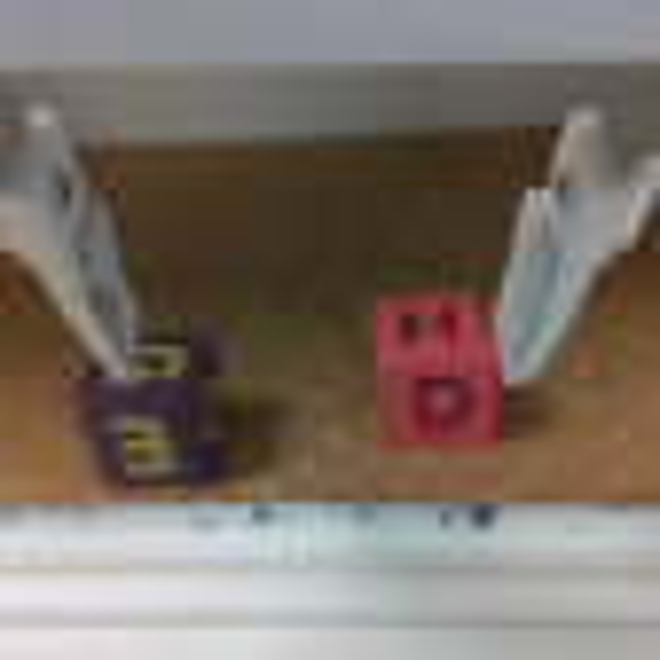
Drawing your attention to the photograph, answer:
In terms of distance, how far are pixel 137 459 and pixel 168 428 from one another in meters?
0.017

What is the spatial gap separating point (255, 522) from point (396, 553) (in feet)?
0.141

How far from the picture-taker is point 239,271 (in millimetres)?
348

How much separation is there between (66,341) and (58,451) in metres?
0.064

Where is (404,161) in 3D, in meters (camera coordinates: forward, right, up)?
(0.435, 0.035, 0.090)

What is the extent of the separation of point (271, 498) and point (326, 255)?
5.61 inches

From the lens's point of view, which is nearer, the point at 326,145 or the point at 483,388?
the point at 483,388

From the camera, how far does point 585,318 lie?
30.3 centimetres

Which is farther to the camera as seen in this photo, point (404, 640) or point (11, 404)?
point (11, 404)

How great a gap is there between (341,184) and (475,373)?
203mm

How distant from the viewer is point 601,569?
22.6 centimetres

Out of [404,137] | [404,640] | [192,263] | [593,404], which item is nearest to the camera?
[404,640]

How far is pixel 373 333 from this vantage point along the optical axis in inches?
11.98

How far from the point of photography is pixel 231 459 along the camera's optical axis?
0.254 meters

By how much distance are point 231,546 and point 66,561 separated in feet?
0.156

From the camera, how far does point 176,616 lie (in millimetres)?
224

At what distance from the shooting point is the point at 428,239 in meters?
0.363

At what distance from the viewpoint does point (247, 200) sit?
1.332ft

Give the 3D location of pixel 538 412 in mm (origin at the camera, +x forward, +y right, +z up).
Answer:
(262, 63, -26)

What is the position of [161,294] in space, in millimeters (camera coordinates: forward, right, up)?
(338, -72, 15)

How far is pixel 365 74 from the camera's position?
0.468 metres

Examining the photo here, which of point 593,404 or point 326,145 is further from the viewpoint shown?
point 326,145

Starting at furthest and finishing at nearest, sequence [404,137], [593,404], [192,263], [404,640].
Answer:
[404,137]
[192,263]
[593,404]
[404,640]
